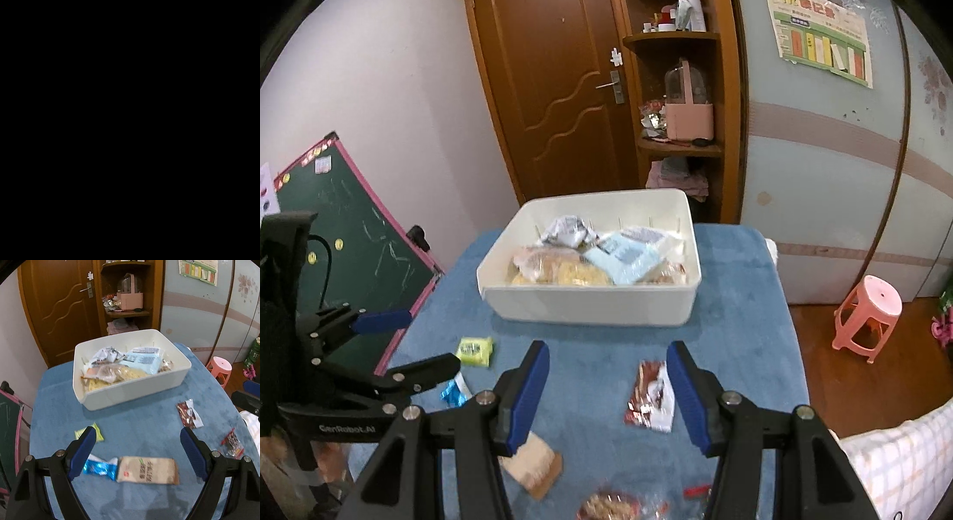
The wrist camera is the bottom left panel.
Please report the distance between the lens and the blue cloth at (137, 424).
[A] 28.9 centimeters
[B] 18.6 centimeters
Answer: A
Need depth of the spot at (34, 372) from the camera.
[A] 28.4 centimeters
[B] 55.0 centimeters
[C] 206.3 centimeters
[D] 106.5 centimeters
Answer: D
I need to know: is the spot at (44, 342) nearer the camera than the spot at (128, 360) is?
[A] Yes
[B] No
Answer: B
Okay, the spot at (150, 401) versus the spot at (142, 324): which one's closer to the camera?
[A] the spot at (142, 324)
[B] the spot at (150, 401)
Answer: B
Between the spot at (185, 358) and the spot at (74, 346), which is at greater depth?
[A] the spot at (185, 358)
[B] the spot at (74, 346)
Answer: B
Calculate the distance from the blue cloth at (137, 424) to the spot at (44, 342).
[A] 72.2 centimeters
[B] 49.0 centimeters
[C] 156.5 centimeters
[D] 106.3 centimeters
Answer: C
